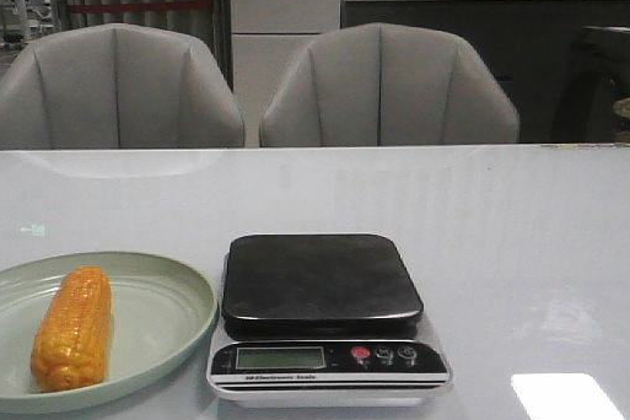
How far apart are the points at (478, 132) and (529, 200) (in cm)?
43.0
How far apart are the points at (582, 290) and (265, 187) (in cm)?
41.0
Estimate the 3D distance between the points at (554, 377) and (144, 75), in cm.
101.8
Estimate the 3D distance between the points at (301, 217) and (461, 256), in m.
0.189
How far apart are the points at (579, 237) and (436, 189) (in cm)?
19.3
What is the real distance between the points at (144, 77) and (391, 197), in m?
0.670
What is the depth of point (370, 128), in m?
1.219
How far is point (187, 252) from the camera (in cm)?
59.8
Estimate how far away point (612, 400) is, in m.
0.375
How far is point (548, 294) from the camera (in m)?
0.507
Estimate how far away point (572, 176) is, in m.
0.816
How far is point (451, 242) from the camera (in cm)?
60.9
